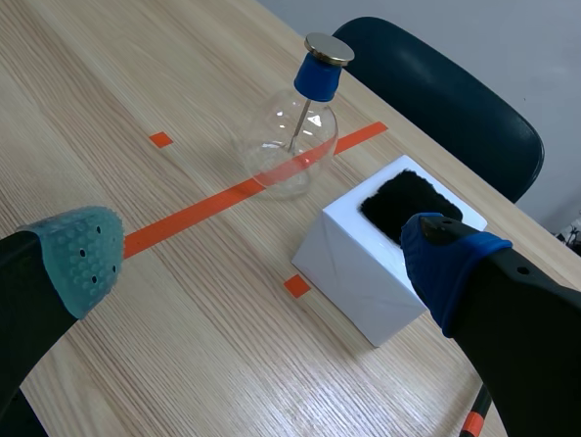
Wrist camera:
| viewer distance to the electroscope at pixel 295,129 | 36.7 centimeters |
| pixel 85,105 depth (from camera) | 41.2 centimeters |
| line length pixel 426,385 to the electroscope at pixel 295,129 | 26.2 centimeters |
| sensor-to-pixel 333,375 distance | 31.3 centimeters |
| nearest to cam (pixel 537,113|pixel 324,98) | pixel 324,98 |
